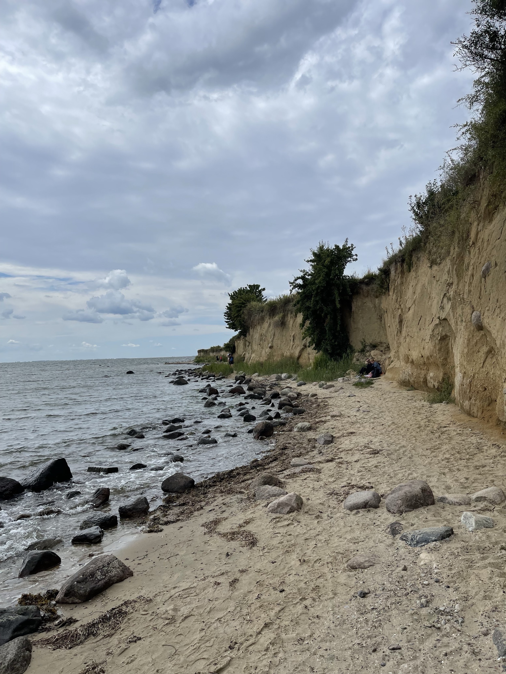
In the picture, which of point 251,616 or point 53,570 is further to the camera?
point 53,570

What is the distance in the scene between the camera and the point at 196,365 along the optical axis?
2516 inches

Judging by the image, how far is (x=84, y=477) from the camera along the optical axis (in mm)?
8000

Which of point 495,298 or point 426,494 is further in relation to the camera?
point 495,298

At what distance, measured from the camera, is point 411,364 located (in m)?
13.1

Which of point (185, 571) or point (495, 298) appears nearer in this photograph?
point (185, 571)

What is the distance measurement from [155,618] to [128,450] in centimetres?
740

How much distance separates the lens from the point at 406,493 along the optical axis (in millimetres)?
4402

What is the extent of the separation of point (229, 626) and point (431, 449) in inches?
196

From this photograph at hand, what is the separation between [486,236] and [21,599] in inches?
352

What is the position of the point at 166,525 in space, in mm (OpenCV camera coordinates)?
(-1195, 2599, 5309)

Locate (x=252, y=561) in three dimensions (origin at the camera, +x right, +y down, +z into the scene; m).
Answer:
(0.00, 2.26, 3.89)

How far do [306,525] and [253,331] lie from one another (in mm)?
29515

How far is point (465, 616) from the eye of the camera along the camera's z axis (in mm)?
2523

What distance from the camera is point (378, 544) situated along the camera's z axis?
3.72m

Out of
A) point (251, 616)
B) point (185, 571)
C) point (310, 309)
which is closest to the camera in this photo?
point (251, 616)

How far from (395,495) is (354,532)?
2.42 feet

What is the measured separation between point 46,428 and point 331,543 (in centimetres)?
1271

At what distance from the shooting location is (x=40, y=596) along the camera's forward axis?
3.79 metres

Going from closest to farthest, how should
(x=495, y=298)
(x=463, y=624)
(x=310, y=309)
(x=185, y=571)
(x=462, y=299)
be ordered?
(x=463, y=624) < (x=185, y=571) < (x=495, y=298) < (x=462, y=299) < (x=310, y=309)

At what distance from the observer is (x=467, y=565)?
3061 mm

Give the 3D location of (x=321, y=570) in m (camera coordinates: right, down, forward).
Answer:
(0.62, 2.11, 3.48)

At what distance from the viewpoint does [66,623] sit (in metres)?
3.37
